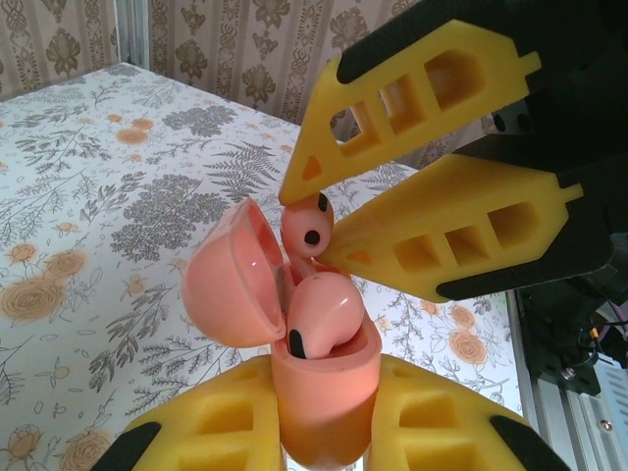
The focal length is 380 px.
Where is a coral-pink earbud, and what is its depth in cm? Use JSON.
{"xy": [326, 313], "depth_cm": 7.1}
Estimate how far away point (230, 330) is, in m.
0.062
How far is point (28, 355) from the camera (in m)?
0.278
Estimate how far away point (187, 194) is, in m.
0.460
